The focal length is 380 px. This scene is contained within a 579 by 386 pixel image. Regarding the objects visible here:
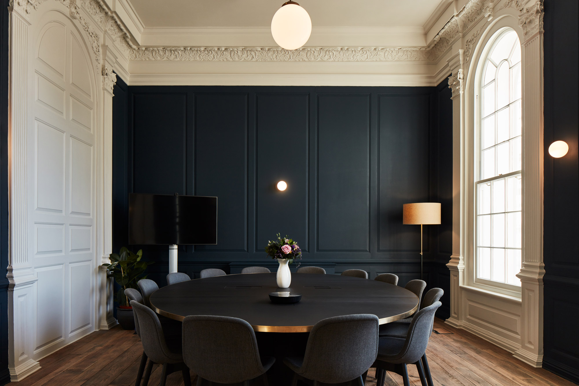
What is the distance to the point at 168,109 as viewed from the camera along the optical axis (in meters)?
6.04

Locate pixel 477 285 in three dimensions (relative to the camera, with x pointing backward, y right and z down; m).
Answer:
(-4.89, 2.40, 1.18)

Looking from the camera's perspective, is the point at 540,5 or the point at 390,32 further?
the point at 390,32

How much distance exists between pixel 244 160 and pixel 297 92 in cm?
136

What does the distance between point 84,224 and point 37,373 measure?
1.77 metres

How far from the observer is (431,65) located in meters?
6.06

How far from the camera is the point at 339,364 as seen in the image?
2.08m

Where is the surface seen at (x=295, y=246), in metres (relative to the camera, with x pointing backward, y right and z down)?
(-3.24, 0.05, 0.46)

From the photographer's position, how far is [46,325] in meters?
3.81

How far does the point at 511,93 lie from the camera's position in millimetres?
4367

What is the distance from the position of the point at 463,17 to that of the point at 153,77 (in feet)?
15.0

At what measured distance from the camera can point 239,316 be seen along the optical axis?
2.28 meters

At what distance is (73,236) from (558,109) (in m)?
5.15

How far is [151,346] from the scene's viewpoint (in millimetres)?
2418

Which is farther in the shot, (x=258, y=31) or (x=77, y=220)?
(x=258, y=31)

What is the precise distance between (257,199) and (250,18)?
8.80 ft

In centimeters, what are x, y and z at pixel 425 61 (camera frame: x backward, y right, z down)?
(-606, 216, -208)

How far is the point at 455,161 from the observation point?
17.4 feet

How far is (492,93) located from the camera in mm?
4773

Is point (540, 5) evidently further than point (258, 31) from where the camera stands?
No

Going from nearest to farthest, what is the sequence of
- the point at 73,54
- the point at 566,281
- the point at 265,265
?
the point at 566,281
the point at 73,54
the point at 265,265

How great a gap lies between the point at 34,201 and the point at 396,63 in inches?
206

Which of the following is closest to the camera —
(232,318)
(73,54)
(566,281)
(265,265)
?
(232,318)
